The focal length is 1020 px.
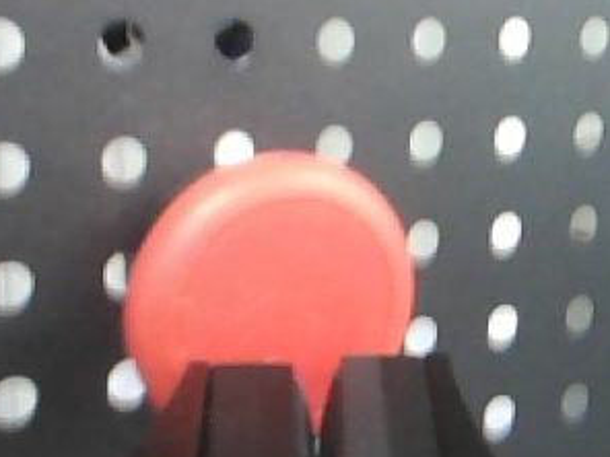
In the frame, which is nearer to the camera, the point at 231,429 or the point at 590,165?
the point at 231,429

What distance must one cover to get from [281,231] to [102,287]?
3.5cm

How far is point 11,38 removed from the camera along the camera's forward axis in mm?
142

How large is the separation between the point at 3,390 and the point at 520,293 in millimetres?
90

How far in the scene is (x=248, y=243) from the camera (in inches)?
5.38

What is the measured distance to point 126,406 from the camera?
162mm

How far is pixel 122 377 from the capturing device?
16.1 centimetres

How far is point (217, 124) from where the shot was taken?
159 mm

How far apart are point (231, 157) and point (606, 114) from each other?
0.07m

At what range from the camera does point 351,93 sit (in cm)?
16.5

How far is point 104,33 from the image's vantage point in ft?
0.49

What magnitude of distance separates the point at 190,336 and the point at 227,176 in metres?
0.02

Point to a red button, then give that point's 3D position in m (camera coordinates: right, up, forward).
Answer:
(270, 260), at (-0.005, -0.004, 0.139)

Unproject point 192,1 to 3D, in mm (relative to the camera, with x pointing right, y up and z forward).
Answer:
(-17, 34, 152)

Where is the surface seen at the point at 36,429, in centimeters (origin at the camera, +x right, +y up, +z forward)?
(-4.0, -3.0, 15.6)

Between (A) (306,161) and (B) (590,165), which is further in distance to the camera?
(B) (590,165)

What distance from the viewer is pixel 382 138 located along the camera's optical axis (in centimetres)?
16.9

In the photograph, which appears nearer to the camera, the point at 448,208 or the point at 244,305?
the point at 244,305
